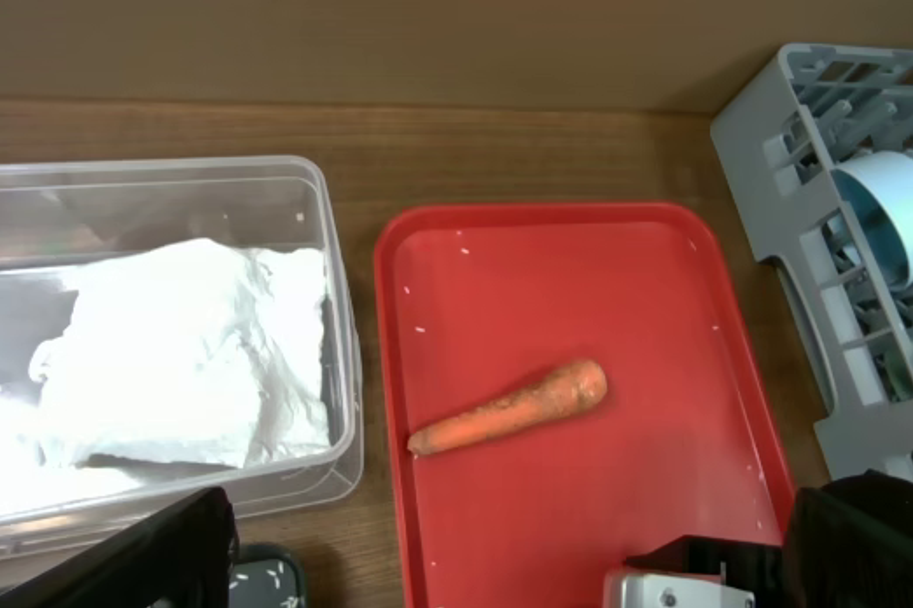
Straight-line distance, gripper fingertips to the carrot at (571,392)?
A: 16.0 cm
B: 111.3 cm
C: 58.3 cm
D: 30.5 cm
D
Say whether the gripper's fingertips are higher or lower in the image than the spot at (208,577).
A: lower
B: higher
B
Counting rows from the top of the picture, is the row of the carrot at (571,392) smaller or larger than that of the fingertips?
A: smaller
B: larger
A
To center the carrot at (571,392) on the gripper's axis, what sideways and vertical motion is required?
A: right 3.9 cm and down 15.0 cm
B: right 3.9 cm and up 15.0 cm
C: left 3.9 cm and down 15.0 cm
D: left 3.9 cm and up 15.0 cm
A
